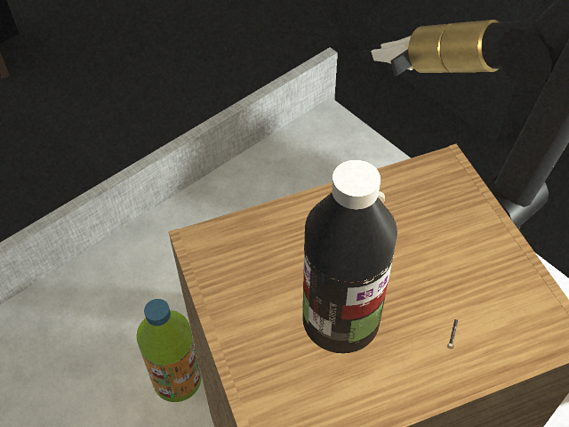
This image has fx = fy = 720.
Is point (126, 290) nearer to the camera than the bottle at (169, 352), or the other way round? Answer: bottle at (169, 352)
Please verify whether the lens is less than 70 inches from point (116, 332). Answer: yes
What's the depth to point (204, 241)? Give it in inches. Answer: 25.4
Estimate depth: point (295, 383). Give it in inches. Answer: 22.1
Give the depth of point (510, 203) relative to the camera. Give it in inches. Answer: 39.4
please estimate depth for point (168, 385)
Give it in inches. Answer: 37.7
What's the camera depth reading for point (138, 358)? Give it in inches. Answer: 41.0
